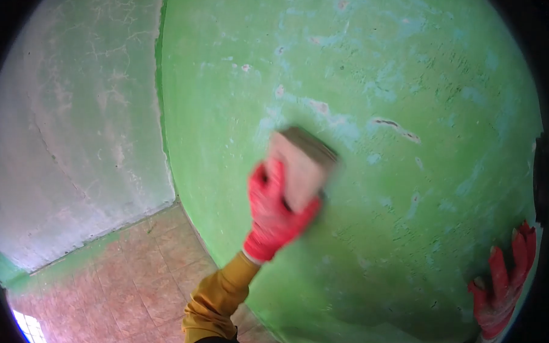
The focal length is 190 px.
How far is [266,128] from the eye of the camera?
13.21 inches

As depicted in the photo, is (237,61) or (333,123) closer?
(333,123)

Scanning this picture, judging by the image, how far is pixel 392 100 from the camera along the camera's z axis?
16.0cm

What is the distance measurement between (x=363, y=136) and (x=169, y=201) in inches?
74.92

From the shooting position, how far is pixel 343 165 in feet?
0.793

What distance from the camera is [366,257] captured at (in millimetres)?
249

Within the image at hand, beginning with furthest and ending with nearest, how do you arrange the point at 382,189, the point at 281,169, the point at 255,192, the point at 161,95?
the point at 161,95, the point at 255,192, the point at 281,169, the point at 382,189

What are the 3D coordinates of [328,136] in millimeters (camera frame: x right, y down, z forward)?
(74, -47, 244)

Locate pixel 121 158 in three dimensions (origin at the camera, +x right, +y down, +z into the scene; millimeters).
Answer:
(-1092, -111, 999)

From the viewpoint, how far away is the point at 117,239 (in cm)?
130.7

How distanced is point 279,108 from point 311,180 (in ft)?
0.437

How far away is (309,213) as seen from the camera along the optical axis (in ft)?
0.890

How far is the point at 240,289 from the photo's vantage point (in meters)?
0.276

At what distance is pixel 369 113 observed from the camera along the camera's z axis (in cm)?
18.8

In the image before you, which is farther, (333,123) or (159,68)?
(159,68)

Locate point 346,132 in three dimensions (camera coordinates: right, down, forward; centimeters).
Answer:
(9.2, -4.9, 22.1)

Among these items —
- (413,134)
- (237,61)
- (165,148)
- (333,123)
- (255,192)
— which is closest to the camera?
(413,134)

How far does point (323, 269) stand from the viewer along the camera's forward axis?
0.343m

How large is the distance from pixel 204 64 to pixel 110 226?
1.804 meters

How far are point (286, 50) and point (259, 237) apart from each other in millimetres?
296

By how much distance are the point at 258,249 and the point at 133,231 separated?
186.9cm

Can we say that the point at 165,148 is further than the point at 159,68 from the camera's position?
Yes

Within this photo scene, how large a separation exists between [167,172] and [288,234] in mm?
1495
